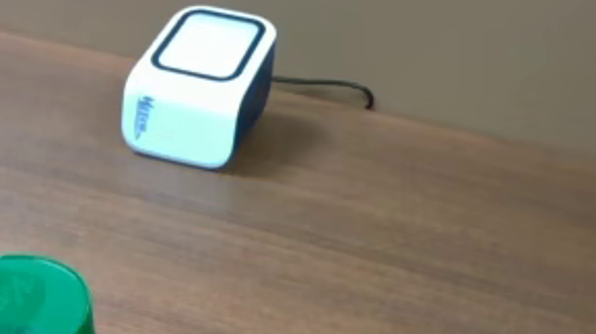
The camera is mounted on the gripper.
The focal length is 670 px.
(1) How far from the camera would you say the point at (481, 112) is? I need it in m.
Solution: 0.615m.
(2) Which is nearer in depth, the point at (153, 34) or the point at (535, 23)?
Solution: The point at (535, 23).
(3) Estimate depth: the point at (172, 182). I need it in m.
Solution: 0.496m.
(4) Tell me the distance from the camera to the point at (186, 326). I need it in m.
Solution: 0.370m.
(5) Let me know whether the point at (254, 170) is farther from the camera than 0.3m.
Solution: Yes.
